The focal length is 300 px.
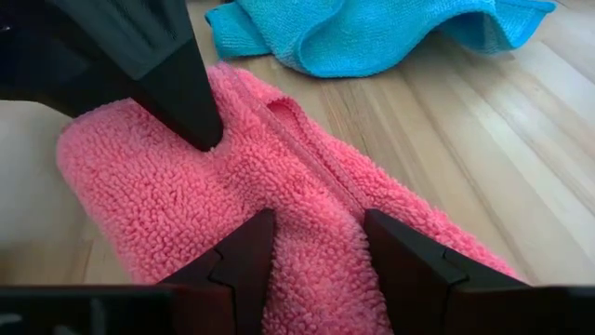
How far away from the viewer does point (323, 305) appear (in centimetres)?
8.8

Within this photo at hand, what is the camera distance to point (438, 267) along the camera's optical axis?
65 millimetres

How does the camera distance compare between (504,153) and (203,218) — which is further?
(504,153)

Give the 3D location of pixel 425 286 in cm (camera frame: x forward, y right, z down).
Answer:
(6.9, 3.0, 2.7)

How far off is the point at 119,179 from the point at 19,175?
75 millimetres

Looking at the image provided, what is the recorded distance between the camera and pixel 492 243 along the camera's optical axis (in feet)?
0.353

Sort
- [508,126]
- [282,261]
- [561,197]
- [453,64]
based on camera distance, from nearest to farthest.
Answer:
[282,261] < [561,197] < [508,126] < [453,64]

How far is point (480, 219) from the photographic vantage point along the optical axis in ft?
0.372

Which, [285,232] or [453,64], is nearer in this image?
[285,232]

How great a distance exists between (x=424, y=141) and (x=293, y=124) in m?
0.061

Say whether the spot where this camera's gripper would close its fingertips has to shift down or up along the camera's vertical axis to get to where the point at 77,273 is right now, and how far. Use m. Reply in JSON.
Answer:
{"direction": "down", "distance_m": 0.021}

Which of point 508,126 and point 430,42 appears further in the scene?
point 430,42

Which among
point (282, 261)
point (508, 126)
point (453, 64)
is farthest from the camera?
point (453, 64)

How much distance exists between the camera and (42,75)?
0.120m

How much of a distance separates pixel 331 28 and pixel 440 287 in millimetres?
149

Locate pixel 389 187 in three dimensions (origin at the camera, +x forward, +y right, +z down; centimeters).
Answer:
(10.9, 3.4, 0.7)

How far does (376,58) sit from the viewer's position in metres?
0.164

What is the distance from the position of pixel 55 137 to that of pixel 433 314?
186 mm

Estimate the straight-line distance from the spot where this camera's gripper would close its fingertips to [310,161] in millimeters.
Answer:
22

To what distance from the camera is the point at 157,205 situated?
0.345 ft

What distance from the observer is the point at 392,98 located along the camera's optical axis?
0.154m

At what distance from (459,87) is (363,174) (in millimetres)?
87

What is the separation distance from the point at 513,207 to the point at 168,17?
5.55 inches

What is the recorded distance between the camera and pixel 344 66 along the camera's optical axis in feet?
0.544

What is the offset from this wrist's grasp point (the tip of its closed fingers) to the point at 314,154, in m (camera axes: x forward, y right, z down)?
(0.005, -0.003, -0.024)

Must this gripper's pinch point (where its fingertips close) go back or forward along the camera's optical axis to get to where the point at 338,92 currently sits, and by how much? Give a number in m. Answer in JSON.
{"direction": "forward", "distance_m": 0.050}

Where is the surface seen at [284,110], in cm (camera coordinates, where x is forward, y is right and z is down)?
(12.5, -0.4, -2.4)
